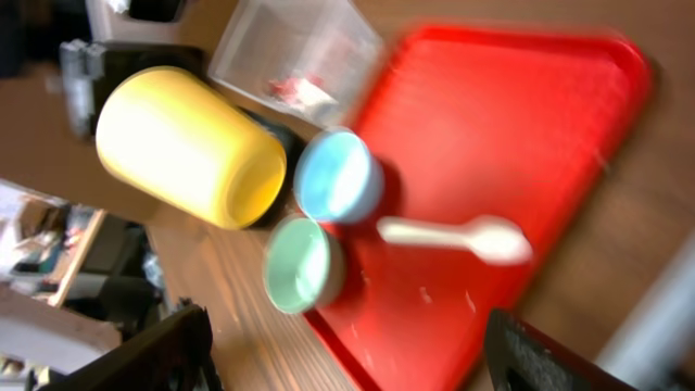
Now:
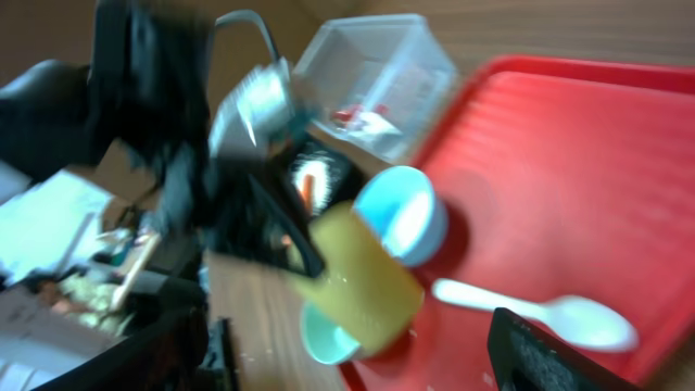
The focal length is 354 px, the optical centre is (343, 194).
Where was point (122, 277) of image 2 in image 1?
[56, 283]
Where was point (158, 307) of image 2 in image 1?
[101, 310]
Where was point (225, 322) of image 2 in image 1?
[185, 303]
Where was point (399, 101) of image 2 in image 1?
[332, 72]
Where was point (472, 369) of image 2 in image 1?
[416, 293]
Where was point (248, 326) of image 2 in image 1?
[210, 301]
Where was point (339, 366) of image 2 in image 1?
[304, 314]
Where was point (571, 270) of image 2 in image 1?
[484, 202]
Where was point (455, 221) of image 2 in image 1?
[392, 175]
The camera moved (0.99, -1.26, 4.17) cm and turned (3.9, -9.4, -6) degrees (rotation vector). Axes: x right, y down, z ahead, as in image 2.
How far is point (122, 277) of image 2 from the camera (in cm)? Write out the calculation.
Same point in image 1: (56, 283)
Lens distortion: small
Corrected for the turn = (56, 283) rotated by (-3.9, 9.4, 6) degrees = (130, 273)
Disparity in x = 130 − 122 = 8 px, too small to triangulate
Estimated depth ≈ 202.0 cm
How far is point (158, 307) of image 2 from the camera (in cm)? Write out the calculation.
Same point in image 1: (101, 310)
Lens distortion: small
Corrected for the turn = (101, 310) rotated by (-3.9, 9.4, 6) degrees = (163, 304)
Disparity in x = 163 − 158 = 5 px, too small to triangulate
Estimated depth ≈ 230.4 cm
